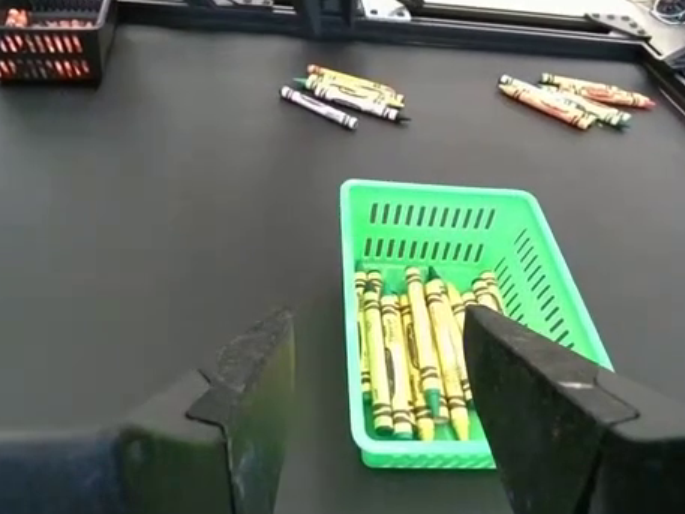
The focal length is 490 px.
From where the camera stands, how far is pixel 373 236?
11.56 inches

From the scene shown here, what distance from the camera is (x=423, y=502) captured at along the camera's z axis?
0.717ft

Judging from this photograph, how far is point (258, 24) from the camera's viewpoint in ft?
1.693

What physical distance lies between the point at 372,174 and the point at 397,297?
0.128 metres

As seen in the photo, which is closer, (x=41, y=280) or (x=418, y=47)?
(x=41, y=280)

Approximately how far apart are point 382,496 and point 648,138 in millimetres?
420

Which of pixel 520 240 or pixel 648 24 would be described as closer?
pixel 520 240

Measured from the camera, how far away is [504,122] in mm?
449

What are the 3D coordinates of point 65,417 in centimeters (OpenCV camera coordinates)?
(-13.0, 7.5, 22.6)

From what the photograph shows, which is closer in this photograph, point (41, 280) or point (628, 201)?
point (41, 280)

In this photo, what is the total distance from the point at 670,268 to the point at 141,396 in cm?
34.7

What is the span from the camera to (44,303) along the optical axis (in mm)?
266

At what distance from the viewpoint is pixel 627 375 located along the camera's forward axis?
277 millimetres

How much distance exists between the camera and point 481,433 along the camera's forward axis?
0.786 ft

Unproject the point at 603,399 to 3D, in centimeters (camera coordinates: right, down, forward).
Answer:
(3.4, 1.9, 6.5)

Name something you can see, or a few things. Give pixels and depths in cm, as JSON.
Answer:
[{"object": "black basket", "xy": [33, 27], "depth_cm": 36.8}, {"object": "black mat", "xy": [81, 255], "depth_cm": 29.2}, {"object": "green basket", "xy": [538, 277], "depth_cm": 26.1}]

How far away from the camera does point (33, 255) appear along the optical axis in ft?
0.945

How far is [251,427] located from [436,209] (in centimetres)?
23.1
